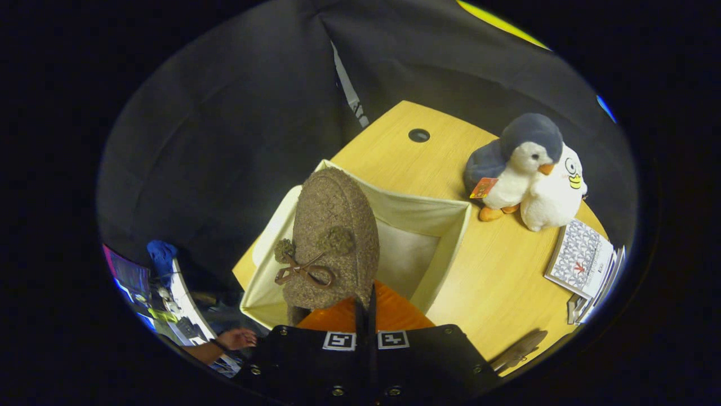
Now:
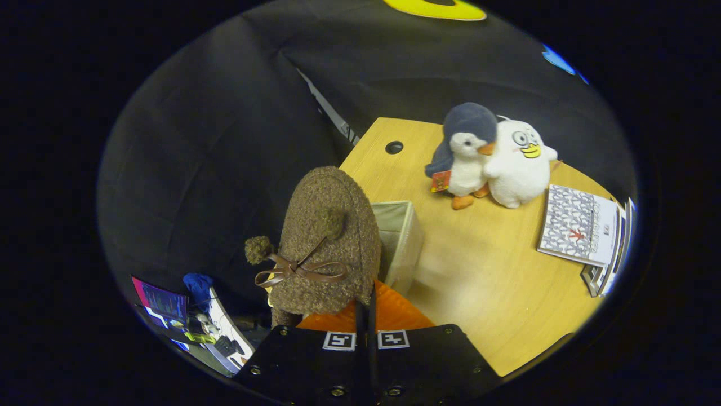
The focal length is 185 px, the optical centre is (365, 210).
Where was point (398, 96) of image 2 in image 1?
[434, 84]
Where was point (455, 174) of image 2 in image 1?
[500, 184]
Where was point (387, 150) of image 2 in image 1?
[411, 136]
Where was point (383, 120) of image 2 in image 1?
[409, 104]
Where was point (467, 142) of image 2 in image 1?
[536, 155]
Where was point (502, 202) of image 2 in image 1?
[529, 223]
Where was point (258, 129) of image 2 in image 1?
[264, 86]
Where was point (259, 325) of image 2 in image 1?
[221, 302]
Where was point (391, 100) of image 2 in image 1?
[425, 85]
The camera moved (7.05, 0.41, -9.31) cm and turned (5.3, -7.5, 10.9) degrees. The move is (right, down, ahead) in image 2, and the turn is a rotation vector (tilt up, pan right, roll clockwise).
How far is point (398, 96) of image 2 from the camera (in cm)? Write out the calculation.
In image 1: (434, 84)
Lens distortion: too large to triangulate
Depth ≈ 52.6 cm
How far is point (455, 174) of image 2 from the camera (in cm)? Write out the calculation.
In image 1: (500, 184)
Lens distortion: too large to triangulate
Depth ≈ 30.3 cm
